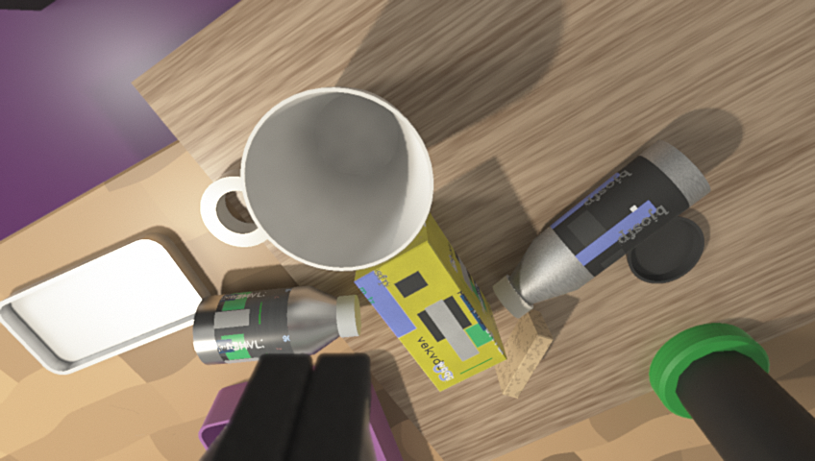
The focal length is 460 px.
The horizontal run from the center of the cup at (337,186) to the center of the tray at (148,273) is 0.239 meters.
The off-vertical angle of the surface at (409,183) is 8°.
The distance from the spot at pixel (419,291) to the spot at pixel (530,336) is 0.114 meters.
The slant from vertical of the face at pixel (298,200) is 8°.
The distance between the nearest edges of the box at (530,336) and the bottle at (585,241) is 0.014 meters.
